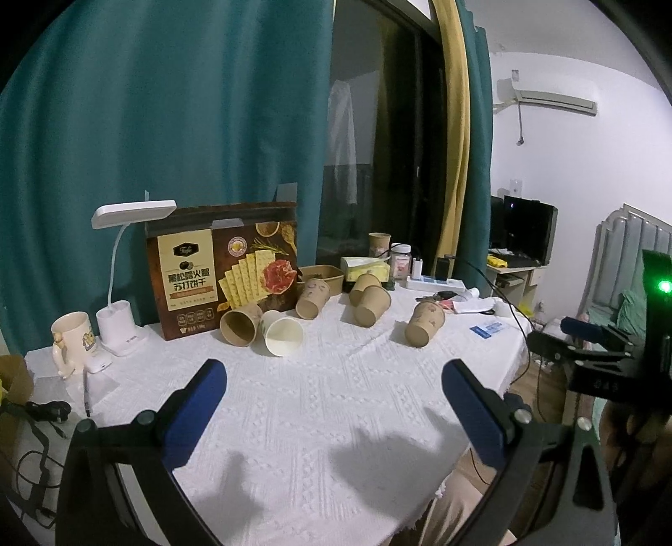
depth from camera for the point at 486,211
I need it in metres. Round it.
1.06 metres
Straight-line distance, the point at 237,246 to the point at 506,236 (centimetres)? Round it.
192 centimetres
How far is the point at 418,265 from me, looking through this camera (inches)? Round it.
30 inches
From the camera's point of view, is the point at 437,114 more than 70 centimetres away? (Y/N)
Y
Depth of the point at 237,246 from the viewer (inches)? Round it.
20 inches
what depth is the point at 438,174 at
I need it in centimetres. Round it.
113 centimetres
